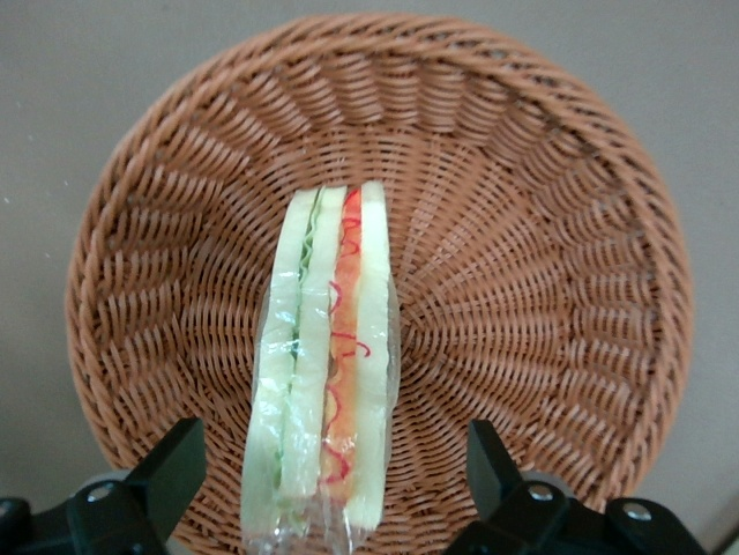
What depth does the camera see the surface at (701, 495) at, in mm? Return JSON. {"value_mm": 285}
Could you estimate how far the surface at (2, 185) is from the camera, in mm? Return JSON. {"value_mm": 251}
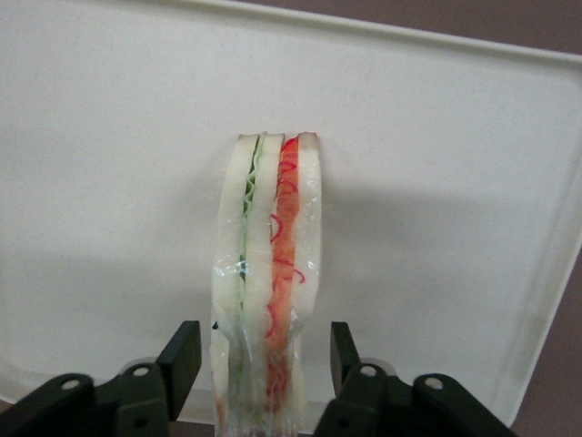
What depth does the camera see the sandwich near (267, 273) at, in mm? Return JSON. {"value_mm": 152}
Could you estimate how far the surface at (47, 398) is from the camera, in mm? Return JSON. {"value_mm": 99}
